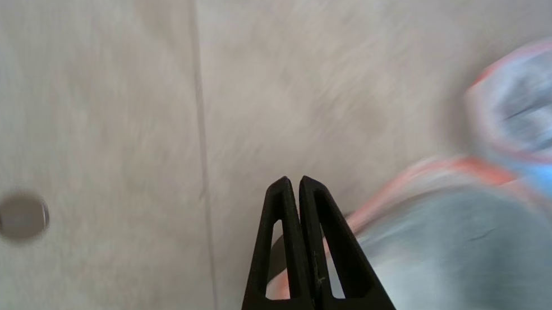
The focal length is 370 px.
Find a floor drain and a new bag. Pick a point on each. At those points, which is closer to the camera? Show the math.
Floor drain: at (19, 217), depth ≈ 43.5 cm
New bag: at (467, 279), depth ≈ 23.3 cm
Depths: 23.3 < 43.5
Answer: new bag
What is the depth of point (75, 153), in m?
0.46
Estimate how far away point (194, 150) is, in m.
0.50
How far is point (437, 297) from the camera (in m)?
0.23
